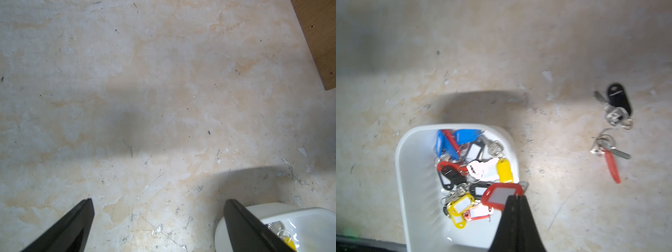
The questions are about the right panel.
the storage box located at [413, 196] camera range = 8.2 in
camera depth of the counter located at [566, 54] = 7.6 in
true distance the storage box located at [413, 196] to the keys located at [470, 166] = 3.4 in
larger camera distance the spot at [400, 29] or the spot at [553, 51] = the spot at [400, 29]
dist the spot at [542, 182] to the counter located at [566, 54] = 7.2 in
Euclidean the spot at [400, 29]–the spot at [592, 236] = 17.5 in
